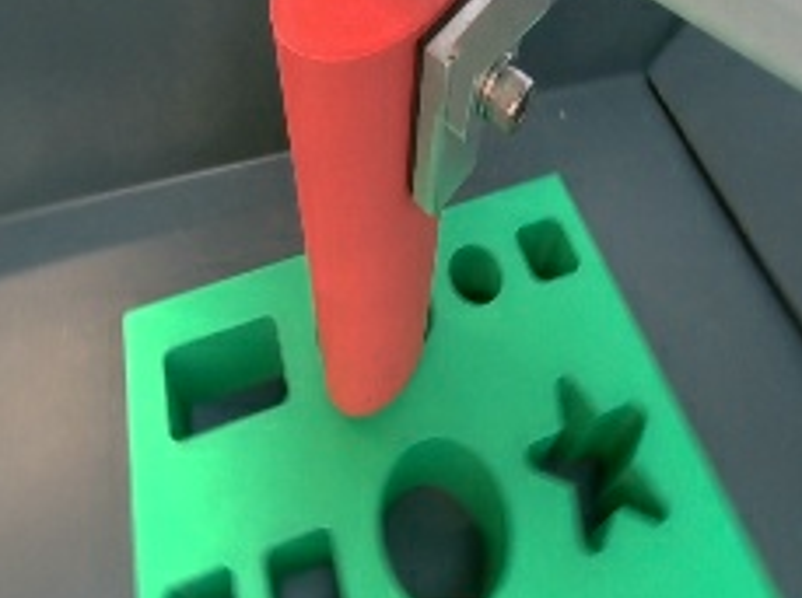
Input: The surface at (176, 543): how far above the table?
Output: 0.049 meters.
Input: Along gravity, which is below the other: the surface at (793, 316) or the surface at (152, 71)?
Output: The surface at (793, 316).
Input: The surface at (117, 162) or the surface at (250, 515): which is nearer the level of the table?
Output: The surface at (117, 162).
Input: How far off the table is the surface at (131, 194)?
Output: 0.000 meters.
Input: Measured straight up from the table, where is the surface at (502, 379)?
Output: 0.049 meters.
